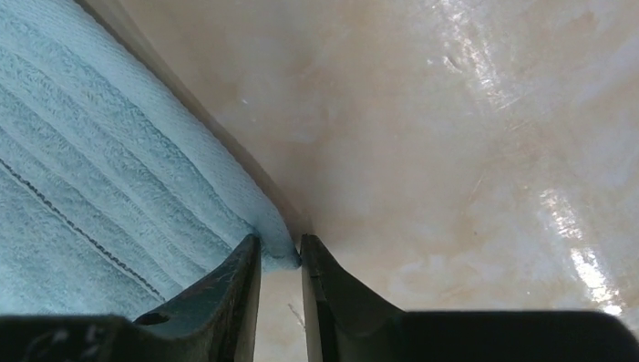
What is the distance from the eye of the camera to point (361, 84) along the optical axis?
124 mm

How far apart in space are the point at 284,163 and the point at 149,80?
51 mm

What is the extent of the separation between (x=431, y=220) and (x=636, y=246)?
75mm

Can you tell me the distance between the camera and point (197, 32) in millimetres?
117

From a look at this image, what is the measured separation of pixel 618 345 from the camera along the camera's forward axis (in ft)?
0.112

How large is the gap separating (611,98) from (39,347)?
0.493 feet

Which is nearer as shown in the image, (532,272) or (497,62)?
(497,62)

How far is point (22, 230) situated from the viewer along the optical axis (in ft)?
0.491

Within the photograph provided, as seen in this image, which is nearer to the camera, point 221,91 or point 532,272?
point 221,91

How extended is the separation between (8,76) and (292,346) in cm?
15.2

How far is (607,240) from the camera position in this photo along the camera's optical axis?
147mm

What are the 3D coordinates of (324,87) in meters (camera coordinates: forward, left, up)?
(0.124, -0.001, 0.029)

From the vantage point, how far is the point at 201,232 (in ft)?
0.481

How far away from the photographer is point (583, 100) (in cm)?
12.5

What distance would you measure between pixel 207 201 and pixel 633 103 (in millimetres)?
140

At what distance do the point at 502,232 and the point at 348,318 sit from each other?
97 mm

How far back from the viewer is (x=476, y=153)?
13.3cm

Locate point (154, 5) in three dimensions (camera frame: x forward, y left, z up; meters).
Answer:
(0.113, 0.049, 0.052)

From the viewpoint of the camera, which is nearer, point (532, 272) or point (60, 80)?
point (60, 80)

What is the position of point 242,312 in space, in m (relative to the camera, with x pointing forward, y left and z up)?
(0.095, 0.019, -0.032)

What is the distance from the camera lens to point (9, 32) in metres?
0.114
